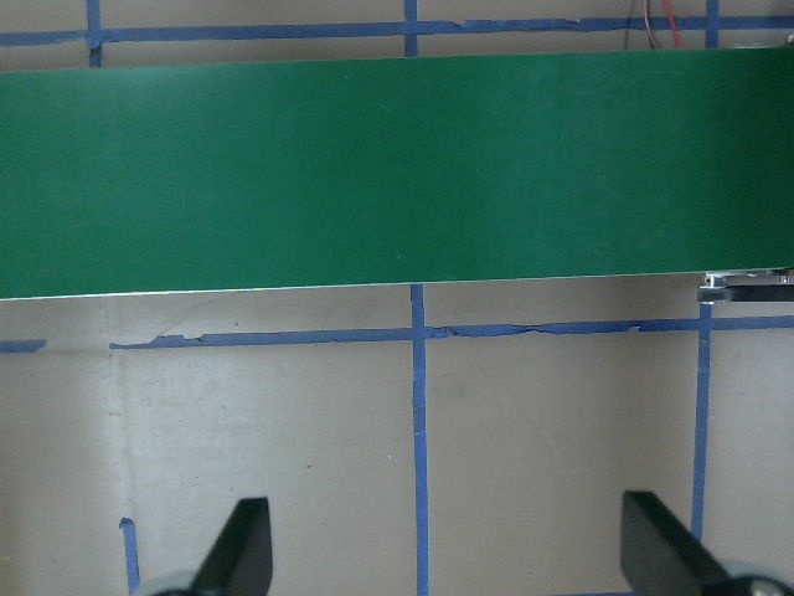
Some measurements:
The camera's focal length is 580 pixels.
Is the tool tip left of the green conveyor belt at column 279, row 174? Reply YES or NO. NO
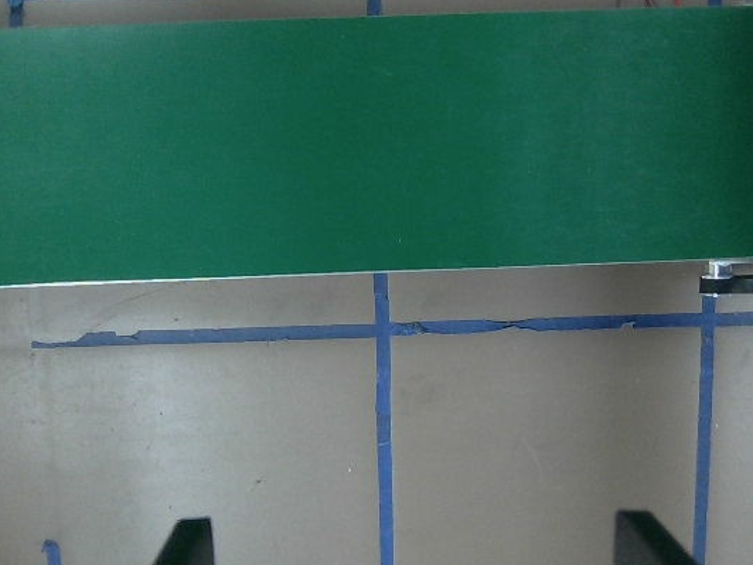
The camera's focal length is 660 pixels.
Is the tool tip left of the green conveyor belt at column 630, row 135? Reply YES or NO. YES
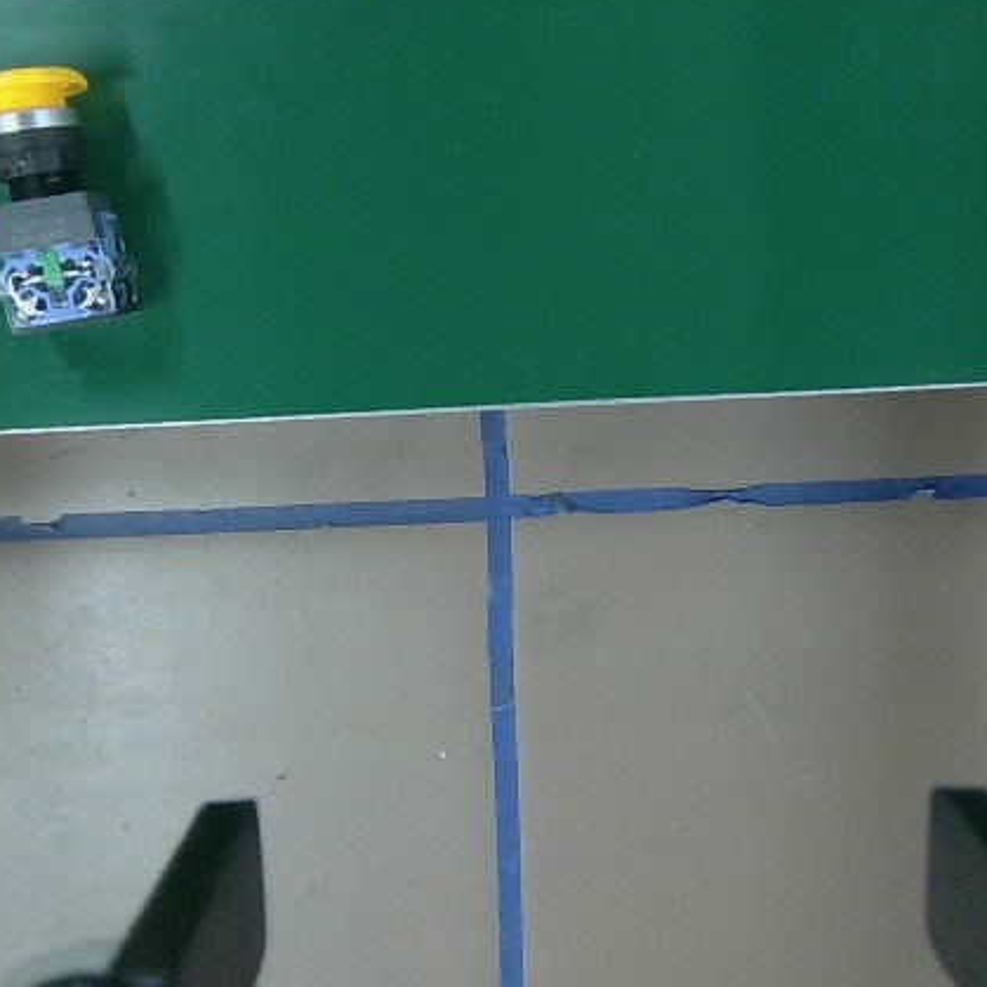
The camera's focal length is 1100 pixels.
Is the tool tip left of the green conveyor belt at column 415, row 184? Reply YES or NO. NO
